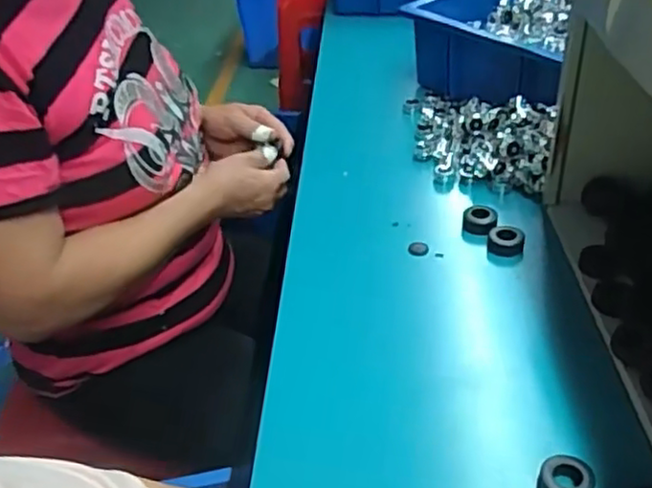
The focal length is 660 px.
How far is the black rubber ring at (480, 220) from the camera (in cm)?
69.7
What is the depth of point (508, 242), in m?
0.663
